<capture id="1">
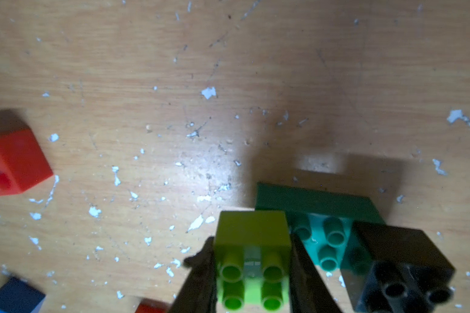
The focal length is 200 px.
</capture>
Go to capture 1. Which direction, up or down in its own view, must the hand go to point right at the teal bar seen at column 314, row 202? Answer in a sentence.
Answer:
In the wrist camera image, pointing straight at the teal bar seen at column 314, row 202 requires the gripper to move up.
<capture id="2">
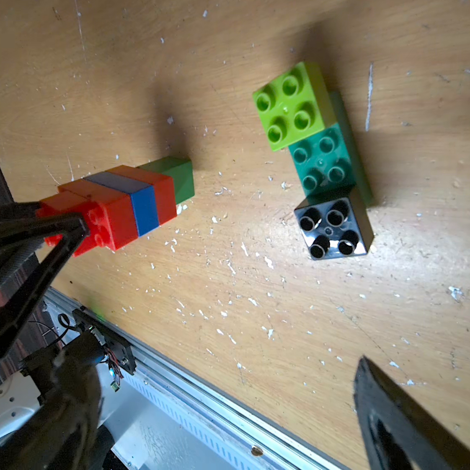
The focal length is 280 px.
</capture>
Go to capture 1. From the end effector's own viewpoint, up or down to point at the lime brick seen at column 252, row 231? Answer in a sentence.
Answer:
For the fingers to point right at the lime brick seen at column 252, row 231, the wrist-cam view says move up.
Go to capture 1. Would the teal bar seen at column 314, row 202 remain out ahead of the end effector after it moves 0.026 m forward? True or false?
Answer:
false
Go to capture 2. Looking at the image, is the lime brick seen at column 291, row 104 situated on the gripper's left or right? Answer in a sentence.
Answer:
Relative to the gripper, the lime brick seen at column 291, row 104 is on the right.
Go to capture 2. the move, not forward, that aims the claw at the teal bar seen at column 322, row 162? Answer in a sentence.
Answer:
The alignment correction needed for the teal bar seen at column 322, row 162 in the gripper's frame is 0.056 m right and 0.042 m up.
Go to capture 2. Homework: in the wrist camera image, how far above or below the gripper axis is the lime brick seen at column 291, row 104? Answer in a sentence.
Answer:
The gripper's vertical error to the lime brick seen at column 291, row 104, expressed in its own frame, is 0.072 m up.
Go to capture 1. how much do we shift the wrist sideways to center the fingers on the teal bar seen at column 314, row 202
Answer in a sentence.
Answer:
Relative to the jaws, the side-to-side position of the teal bar seen at column 314, row 202 is 0.034 m right.
